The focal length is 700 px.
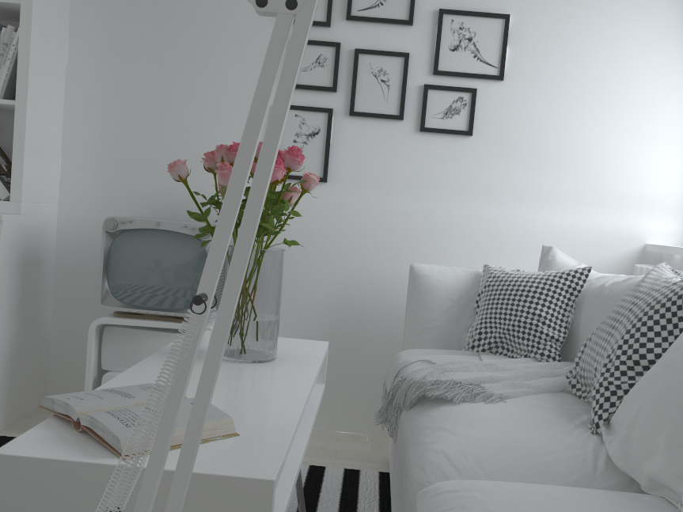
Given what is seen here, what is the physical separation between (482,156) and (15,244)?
1.87m

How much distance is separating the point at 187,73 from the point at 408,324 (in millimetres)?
1390

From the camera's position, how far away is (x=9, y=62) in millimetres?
2730

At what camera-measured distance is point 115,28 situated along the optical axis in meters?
2.96

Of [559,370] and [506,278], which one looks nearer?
[559,370]

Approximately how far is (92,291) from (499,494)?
2.22 metres

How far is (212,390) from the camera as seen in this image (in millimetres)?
418

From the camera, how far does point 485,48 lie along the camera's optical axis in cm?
287

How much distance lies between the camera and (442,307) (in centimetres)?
264

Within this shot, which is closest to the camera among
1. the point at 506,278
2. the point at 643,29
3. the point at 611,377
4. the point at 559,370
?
the point at 611,377

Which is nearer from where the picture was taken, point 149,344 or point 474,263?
point 149,344

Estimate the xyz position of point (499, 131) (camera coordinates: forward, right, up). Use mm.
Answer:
(2900, 657, 516)

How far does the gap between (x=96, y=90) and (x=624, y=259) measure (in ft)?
7.60

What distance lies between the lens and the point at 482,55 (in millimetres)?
2876

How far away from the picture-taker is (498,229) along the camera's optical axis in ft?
9.59

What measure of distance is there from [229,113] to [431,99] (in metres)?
0.85

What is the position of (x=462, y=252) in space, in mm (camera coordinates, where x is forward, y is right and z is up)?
(2935, 509, 17)

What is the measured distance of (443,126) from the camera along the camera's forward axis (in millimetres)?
2900

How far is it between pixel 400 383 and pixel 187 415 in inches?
38.9

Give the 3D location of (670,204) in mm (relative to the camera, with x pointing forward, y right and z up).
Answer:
(2878, 1367, 214)

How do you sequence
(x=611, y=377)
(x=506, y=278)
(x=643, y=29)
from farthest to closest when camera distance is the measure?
(x=643, y=29)
(x=506, y=278)
(x=611, y=377)

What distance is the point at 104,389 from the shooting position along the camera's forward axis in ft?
4.68
